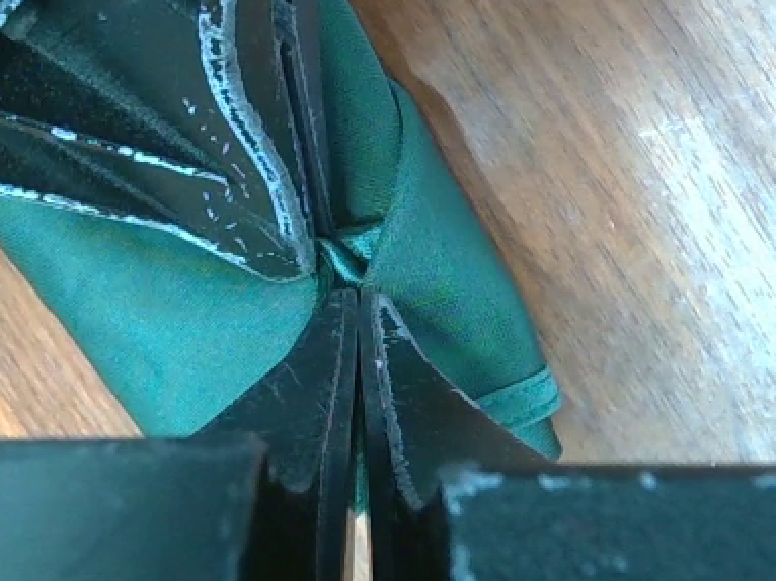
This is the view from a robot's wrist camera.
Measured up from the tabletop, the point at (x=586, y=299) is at 0.0 cm.
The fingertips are 2.7 cm off the tabletop.
